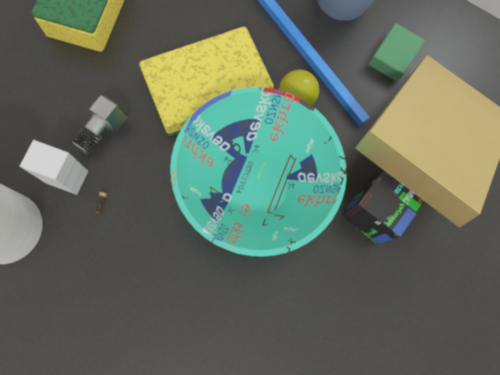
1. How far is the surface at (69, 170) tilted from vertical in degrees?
about 0 deg
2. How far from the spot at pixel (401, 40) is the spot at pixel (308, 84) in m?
about 0.126 meters
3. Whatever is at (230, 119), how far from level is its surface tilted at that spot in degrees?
about 57 deg
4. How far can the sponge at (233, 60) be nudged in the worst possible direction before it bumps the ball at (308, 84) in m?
about 0.006 meters
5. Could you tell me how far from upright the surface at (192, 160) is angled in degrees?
about 32 deg
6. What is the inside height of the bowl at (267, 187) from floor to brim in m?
about 0.057 meters
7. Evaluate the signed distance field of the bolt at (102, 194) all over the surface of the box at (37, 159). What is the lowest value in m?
about 0.020 meters
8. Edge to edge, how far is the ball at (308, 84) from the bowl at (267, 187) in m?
about 0.027 meters
